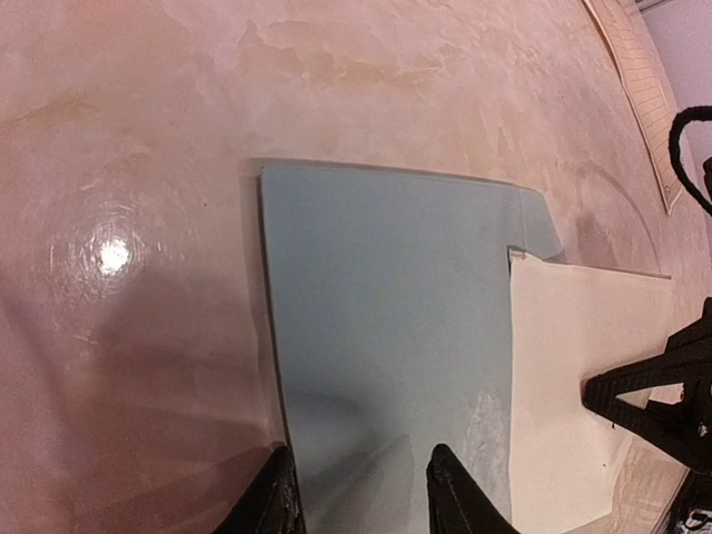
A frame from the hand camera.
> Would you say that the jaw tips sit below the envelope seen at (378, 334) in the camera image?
yes
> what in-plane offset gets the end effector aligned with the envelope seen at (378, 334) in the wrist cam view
right: 0.5cm; up: 2.0cm
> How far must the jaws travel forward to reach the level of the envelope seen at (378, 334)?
3.1cm
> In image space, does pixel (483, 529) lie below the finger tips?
yes
